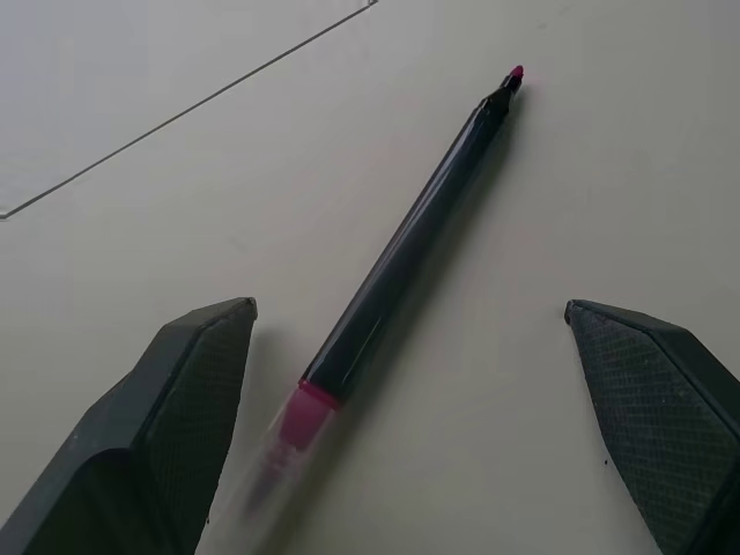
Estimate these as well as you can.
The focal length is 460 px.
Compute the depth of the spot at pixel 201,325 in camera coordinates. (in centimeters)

7

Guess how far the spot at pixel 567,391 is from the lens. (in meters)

0.10

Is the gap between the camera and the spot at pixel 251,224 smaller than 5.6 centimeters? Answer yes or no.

no

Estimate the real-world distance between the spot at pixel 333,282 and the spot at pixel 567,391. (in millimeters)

57

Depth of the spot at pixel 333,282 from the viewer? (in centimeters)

11

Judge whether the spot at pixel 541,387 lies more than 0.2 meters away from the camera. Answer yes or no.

no

